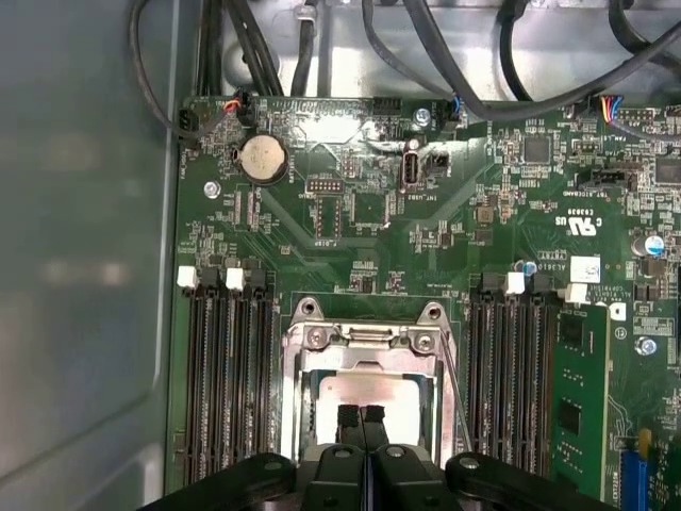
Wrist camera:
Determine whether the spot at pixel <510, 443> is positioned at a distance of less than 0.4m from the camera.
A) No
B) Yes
B) Yes

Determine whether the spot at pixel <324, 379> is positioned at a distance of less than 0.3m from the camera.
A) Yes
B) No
A) Yes

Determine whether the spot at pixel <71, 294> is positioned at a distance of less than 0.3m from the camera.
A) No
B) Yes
B) Yes

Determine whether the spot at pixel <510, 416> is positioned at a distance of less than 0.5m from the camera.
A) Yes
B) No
A) Yes

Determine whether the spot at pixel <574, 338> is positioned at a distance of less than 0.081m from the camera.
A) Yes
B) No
B) No

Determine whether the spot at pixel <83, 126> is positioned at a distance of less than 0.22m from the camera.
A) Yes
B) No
A) Yes

